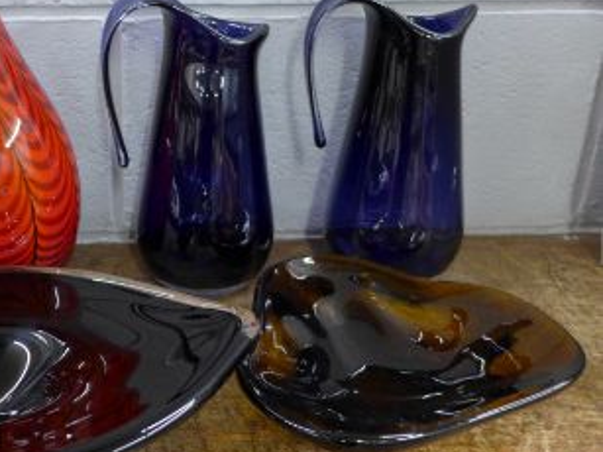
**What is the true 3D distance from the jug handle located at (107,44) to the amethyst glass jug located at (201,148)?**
around 10.7 centimeters

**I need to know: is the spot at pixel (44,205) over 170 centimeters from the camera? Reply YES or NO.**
NO

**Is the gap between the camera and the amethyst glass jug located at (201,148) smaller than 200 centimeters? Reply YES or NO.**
YES

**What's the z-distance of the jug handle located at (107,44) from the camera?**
around 101.6 centimeters

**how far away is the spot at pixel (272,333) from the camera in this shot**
around 102.1 centimeters

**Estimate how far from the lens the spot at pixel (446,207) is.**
around 106.6 centimeters

